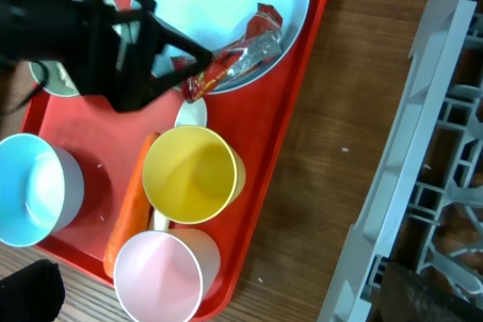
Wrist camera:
- the light blue bowl at (32, 177) offset from fingertips along pointing direction: 29 centimeters.
- the red tray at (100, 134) L-R distance from jaws: 13 centimeters left.
- TCP to the red tray along tool axis: 29 centimeters.
- lateral gap from the gripper to the light blue bowl at (32, 177): 22 centimeters left.
